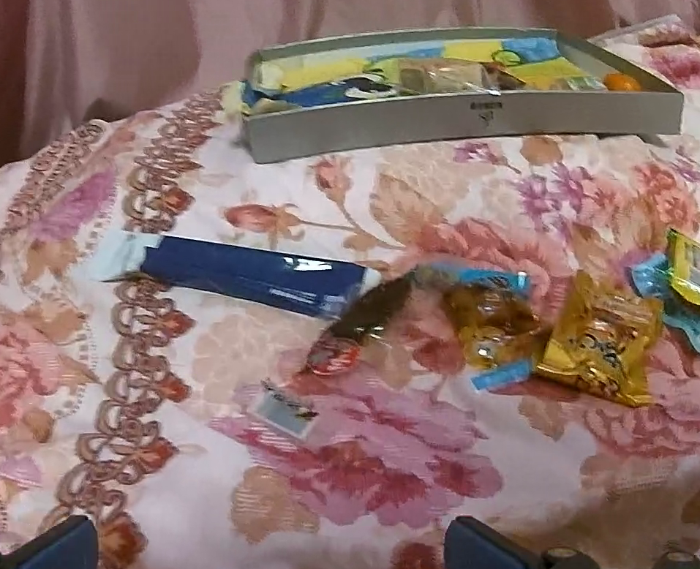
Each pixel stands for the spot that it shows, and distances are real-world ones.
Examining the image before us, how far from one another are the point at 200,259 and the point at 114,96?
416mm

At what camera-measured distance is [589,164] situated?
14.23 inches

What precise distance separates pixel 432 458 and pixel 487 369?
0.188 feet

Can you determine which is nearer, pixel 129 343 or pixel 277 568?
pixel 277 568

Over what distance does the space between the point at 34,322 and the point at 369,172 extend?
0.777ft

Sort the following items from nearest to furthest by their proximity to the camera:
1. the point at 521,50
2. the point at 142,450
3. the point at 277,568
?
1. the point at 277,568
2. the point at 142,450
3. the point at 521,50

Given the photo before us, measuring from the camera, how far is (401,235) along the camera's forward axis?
33.6 cm

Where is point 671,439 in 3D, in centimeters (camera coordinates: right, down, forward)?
(14.2, 5.8, 19.8)

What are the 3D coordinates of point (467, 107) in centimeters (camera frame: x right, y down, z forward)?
(8.3, -12.4, 35.9)

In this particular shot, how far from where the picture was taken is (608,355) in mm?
250

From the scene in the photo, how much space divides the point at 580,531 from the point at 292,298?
7.48 inches

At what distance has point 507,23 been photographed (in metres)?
0.697

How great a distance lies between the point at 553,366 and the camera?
0.244 meters

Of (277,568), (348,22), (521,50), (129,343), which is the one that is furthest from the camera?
(348,22)

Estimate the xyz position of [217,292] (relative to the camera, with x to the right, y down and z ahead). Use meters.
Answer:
(-0.075, 0.004, 0.305)

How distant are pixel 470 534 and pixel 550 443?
10.8 cm

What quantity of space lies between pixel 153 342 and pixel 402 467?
0.490 ft

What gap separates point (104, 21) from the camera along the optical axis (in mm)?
545

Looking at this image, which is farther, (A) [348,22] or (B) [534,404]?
(A) [348,22]

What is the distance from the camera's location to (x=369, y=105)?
13.91 inches

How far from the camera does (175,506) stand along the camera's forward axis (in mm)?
183

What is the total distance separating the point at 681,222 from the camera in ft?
1.156

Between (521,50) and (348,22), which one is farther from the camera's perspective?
(348,22)
